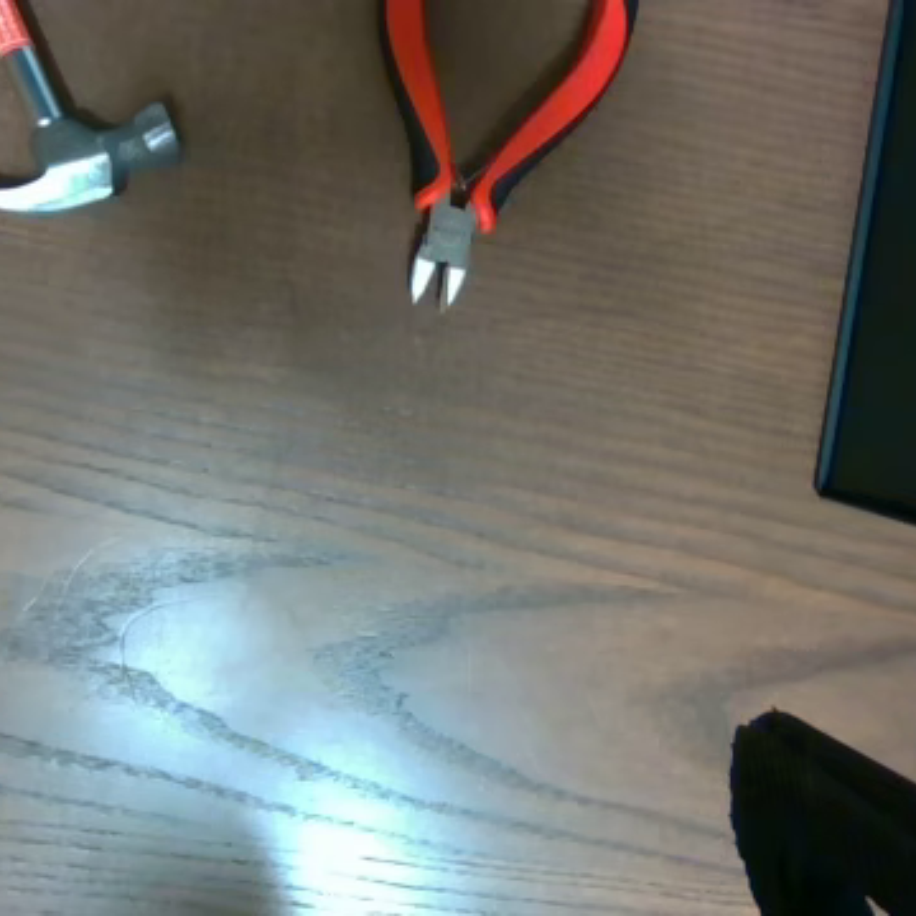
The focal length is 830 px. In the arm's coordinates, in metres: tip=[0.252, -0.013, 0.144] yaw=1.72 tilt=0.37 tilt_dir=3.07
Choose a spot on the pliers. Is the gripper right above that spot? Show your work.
Pliers: pixel (461, 202)
Going straight down, the gripper lands at: (292, 519)
Gap right in the image ≈ 0.047 m
Gap up in the image ≈ 0.093 m
Image right, in the arm's axes = (cos(yaw), sin(yaw)) = (cos(1.72), sin(1.72)) = (-0.149, 0.989)
Image up, in the arm's axes = (-sin(yaw), cos(yaw)) = (-0.989, -0.149)
Move = gap right × image right + gap up × image up = 0.047 × (-0.149, 0.989) + 0.093 × (-0.989, -0.149) = (-0.099, 0.033) m
Target = tip + move = (0.252, -0.013) + (-0.099, 0.033) = (0.153, 0.020) m
Distance to move = √((-0.099)² + 0.033²) = 0.104 m
Lined up (within 0.02 m)? 0.104 ≥ 0.02, so no
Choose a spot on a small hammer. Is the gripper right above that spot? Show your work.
Small hammer: pixel (87, 156)
Going straight down, the gripper lands at: (292, 519)
Gap right in the image ≈ -0.056 m
Gap up in the image ≈ 0.103 m
Image right, in the arm's axes = (cos(yaw), sin(yaw)) = (cos(1.72), sin(1.72)) = (-0.149, 0.989)
Image up, in the arm's axes = (-sin(yaw), cos(yaw)) = (-0.989, -0.149)
Move = gap right × image right + gap up × image up = -0.056 × (-0.149, 0.989) + 0.103 × (-0.989, -0.149) = (-0.094, -0.071) m
Target = tip + move = (0.252, -0.013) + (-0.094, -0.071) = (0.158, -0.084) m
Distance to move = √((-0.094)² + (-0.071)²) = 0.118 m
Lined up (within 0.02 m)? 0.118 ≥ 0.02, so no
